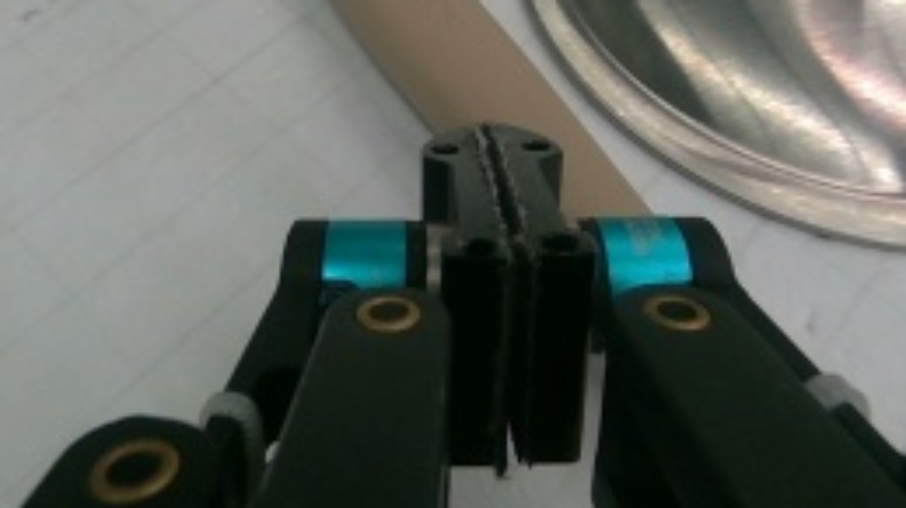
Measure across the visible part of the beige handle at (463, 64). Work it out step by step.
True span ≈ 2.2 cm
Endpoints: (415, 106), (503, 31)
Span in pixels = √((503 − 415)² + (106 − 31)²) = 116 px
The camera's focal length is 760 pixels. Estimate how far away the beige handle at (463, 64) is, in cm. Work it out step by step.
Distance = focal length × true span / span in pixels = 760 × 2.2 / 116 = 14.4 cm
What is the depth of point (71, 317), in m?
0.126
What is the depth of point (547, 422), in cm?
7.5
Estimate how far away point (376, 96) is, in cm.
15.3
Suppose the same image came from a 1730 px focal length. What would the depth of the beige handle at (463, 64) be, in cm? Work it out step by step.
Distance = focal length × true span / span in pixels = 1730 × 2.2 / 116 = 32.8 cm
